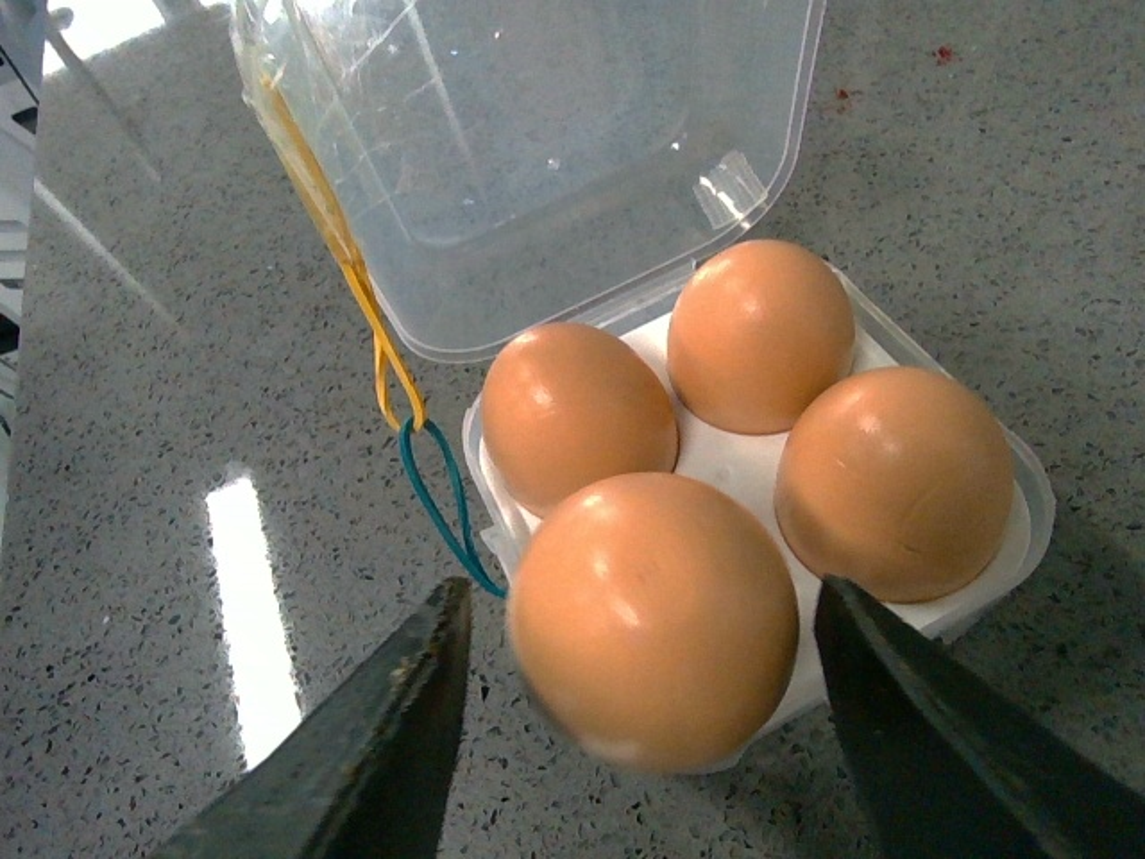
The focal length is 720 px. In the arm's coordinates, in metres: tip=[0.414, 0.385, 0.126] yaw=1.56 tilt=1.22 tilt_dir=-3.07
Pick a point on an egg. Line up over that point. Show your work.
Egg: at (653, 618)
Spot straight below the gripper: (630, 598)
Gap right in the picture ≈ 0.003 m
Gap up in the picture ≈ -0.008 m
Picture right, in the arm's axes = (cos(yaw), sin(yaw)) = (cos(1.56), sin(1.56)) = (0.011, 1.000)
Picture up, in the arm's axes = (-sin(yaw), cos(yaw)) = (-1.000, 0.011)
Move = gap right × picture right + gap up × picture up = 0.003 × (0.011, 1.000) + (-0.008) × (-1.000, 0.011) = (0.008, 0.003) m
New position = tip + move = (0.414, 0.385) + (0.008, 0.003) = (0.422, 0.388) m
Length of the move = √(0.008² + 0.003²) = 0.009 m
Already lined up (within 0.02 m)? 0.009 < 0.02, so yes
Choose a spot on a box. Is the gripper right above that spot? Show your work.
Box: at (1020, 539)
Spot straight below the gripper: (630, 598)
Gap right in the picture ≈ 0.067 m
Gap up in the picture ≈ 0.021 m
Picture right, in the arm's axes = (cos(yaw), sin(yaw)) = (cos(1.56), sin(1.56)) = (0.011, 1.000)
Picture up, in the arm's axes = (-sin(yaw), cos(yaw)) = (-1.000, 0.011)
Move = gap right × picture right + gap up × picture up = 0.067 × (0.011, 1.000) + 0.021 × (-1.000, 0.011) = (-0.020, 0.067) m
New position = tip + move = (0.414, 0.385) + (-0.020, 0.067) = (0.394, 0.452) m
Length of the move = √((-0.020)² + 0.067²) = 0.070 m
Lined up (within 0.02 m)? 0.070 ≥ 0.02, so no
